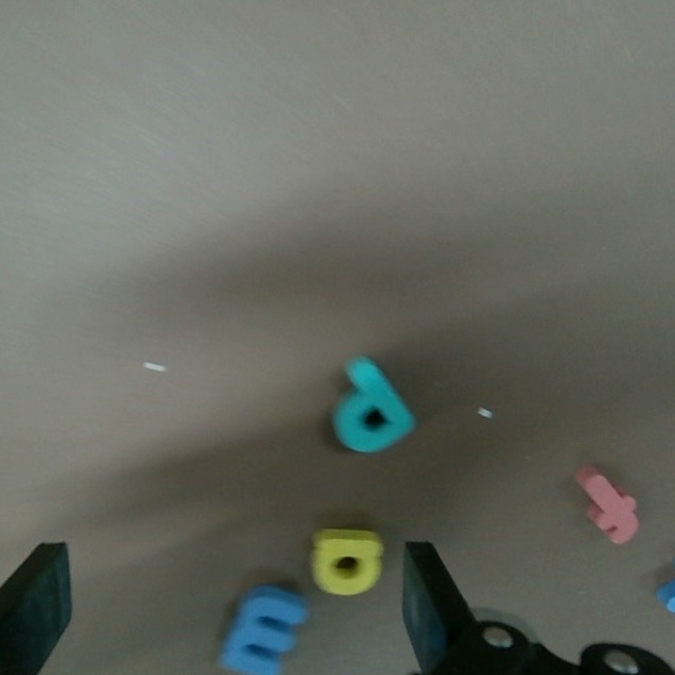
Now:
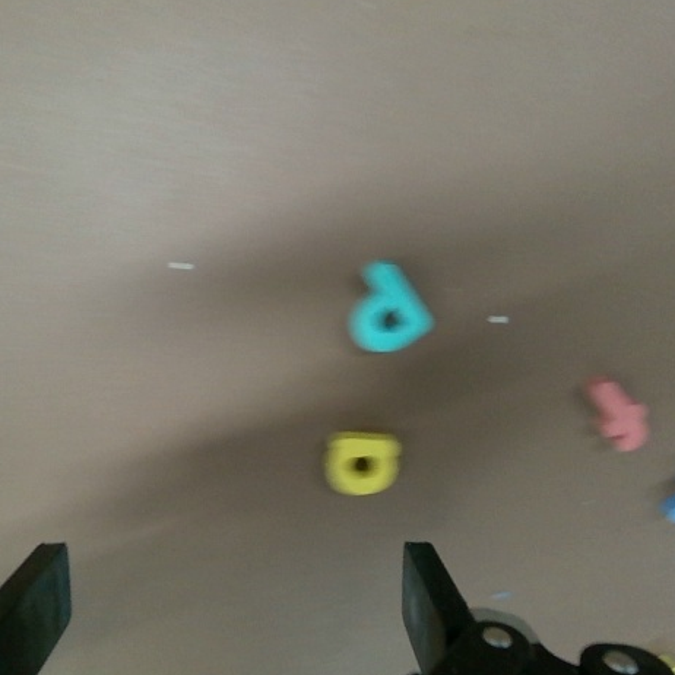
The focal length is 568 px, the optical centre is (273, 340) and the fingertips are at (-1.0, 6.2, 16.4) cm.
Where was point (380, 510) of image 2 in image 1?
[366, 606]
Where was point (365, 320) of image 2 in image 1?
[348, 419]
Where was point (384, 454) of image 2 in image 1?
[368, 554]
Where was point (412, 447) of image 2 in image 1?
[395, 544]
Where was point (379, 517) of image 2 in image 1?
[365, 613]
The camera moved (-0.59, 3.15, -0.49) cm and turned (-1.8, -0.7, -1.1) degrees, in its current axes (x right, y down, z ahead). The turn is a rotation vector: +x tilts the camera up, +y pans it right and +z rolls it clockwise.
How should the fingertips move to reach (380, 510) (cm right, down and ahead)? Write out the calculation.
Same point in image 1: (366, 606)
Lens distortion: small
Corrected for the turn = (366, 606) rotated by (1.8, 0.7, 1.1) degrees = (367, 587)
Parallax in y = 587 − 510 = 77 px
Pixels from centre = 587 − 340 = 247 px
Depth = (focal length × move down − pixels from centre × move ahead) / parallax = (568 × 3.15 − 247 × (-0.49)) / 77 = (1789.2 − (-121.03)) / 77 = 1910.23 / 77 = 24.8 cm
Right of the camera = (x − centre x) × depth / focal length = (380 − 273) × 24.8 / 568 = 4.7 cm
Down from the camera = (y − centre y) × depth / focal length = (510 − 340) × 24.8 / 568 = 7.4 cm
From the fingertips = (right, down, depth) − fingertips = (4.7, 7.4, 24.8) − (-1.0, 6.2, 16.4) = (5.7, 1.2, 8.4) cm
If I closed now, would that point be between the fingertips? no
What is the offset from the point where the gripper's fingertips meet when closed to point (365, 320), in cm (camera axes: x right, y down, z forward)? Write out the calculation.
Same point in image 1: (348, 419)
Lens distortion: small
Corrected for the turn = (348, 419) rotated by (1.8, 0.7, 1.1) degrees = (353, 402)
Parallax in y = 402 − 320 = 82 px
Pixels from centre = 402 − 340 = 62 px
Depth = (focal length × move down − pixels from centre × move ahead) / parallax = (568 × 3.15 − 62 × (-0.49)) / 82 = (1789.2 − (-30.38)) / 82 = 1819.58 / 82 = 22.2 cm
Right of the camera = (x − centre x) × depth / focal length = (365 − 273) × 22.2 / 568 = 3.6 cm
Down from the camera = (y − centre y) × depth / focal length = (320 − 340) × 22.2 / 568 = -0.8 cm
From the fingertips = (right, down, depth) − fingertips = (3.6, -0.8, 22.2) − (-1.0, 6.2, 16.4) = (4.6, -7.0, 5.8) cm
If I closed now, would that point be between the fingertips? no
